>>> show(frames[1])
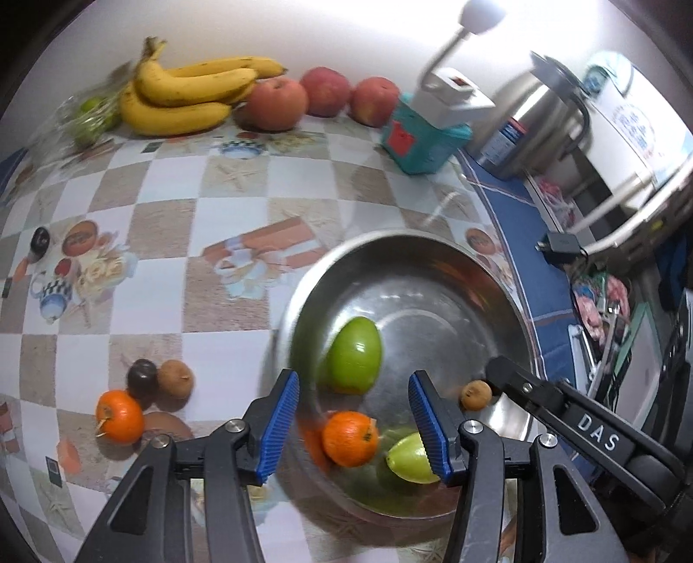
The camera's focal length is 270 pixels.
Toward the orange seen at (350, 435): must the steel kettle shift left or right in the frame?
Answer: left
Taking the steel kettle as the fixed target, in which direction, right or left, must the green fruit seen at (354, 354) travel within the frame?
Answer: right
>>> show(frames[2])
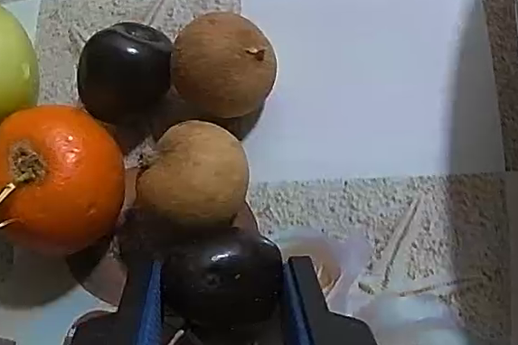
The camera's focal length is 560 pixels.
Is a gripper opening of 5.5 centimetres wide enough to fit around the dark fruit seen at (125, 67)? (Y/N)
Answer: Y
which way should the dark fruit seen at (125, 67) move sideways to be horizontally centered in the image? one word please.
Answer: right
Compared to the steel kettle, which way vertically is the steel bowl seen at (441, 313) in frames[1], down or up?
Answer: down
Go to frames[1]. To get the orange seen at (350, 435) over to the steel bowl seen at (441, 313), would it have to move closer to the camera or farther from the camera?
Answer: farther
